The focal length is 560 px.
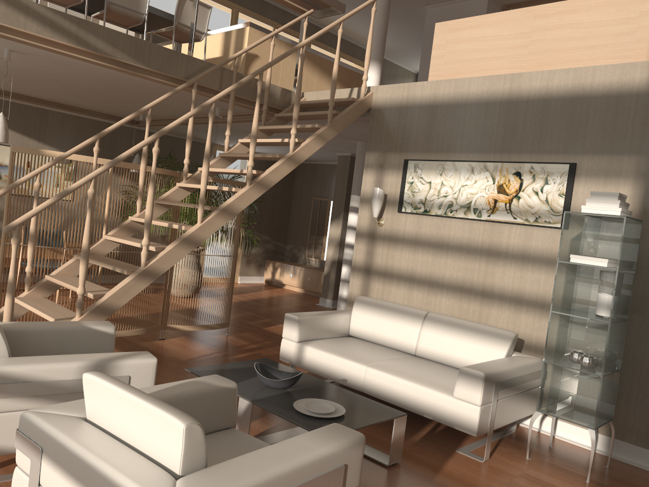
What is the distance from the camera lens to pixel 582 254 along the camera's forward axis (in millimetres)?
3779

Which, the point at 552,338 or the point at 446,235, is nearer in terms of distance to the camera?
the point at 552,338

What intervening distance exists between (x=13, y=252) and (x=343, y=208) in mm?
5790

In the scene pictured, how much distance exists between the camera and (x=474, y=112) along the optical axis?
15.4 feet

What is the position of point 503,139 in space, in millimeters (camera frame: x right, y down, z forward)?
(1436, -836, 4508)

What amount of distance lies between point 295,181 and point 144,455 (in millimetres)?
9395

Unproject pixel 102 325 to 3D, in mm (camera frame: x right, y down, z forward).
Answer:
(-1319, 489, 3347)

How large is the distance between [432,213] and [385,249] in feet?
1.98

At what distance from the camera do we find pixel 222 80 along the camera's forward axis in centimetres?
545

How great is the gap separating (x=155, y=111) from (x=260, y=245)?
382 cm

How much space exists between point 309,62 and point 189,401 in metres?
6.13

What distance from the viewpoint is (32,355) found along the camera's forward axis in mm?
3095

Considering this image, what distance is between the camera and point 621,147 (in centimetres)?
391

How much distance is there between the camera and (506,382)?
3.54m

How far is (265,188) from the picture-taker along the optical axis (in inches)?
182

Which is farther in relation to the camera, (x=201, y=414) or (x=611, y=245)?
(x=611, y=245)

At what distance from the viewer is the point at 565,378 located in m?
3.82

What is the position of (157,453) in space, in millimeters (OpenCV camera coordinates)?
(-512, 642, 1723)

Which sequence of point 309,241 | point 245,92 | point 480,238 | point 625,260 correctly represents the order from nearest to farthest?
point 625,260, point 480,238, point 245,92, point 309,241

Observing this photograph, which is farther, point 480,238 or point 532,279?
point 480,238

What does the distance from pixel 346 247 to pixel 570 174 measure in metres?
3.53

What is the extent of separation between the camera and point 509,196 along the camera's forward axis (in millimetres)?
4431

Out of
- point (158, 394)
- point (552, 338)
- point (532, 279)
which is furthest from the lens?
point (532, 279)
